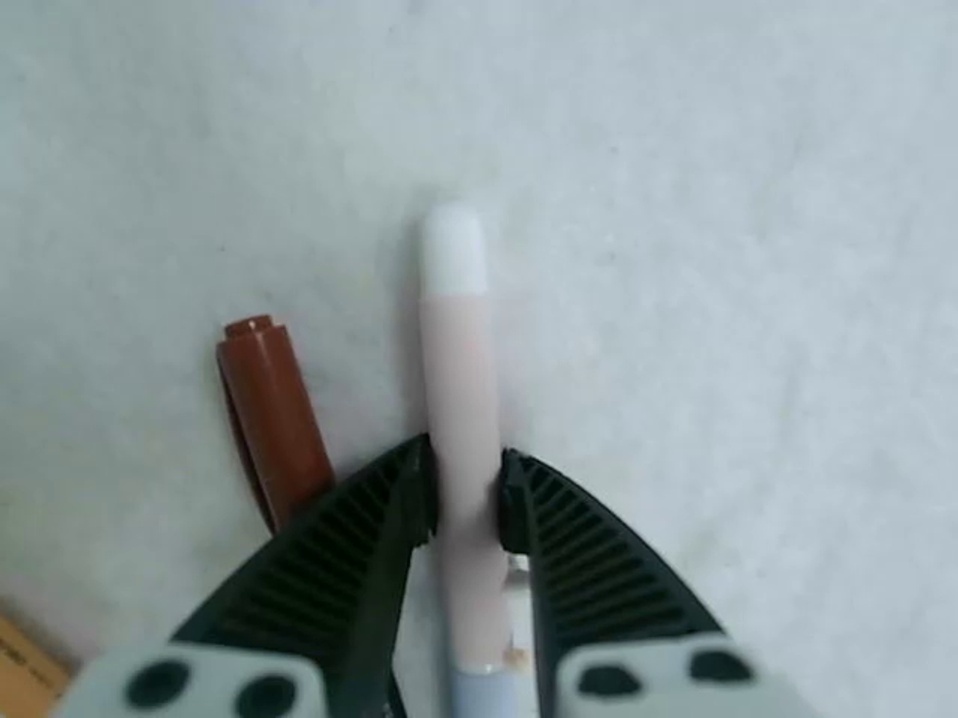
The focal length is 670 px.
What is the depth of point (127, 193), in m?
0.125
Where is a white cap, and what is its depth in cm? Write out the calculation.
Pixel: (451, 250)
Edges: (449, 204), (454, 295)
Size in the image = √((454 - 449)² + (295 - 204)²) = 91 px
Real size ≈ 1.7 cm
Distance from the camera = focal length · real size / size in the image = 670 · 1.7 / 91 = 12.5 cm
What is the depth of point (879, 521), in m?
0.142
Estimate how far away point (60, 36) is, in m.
0.120
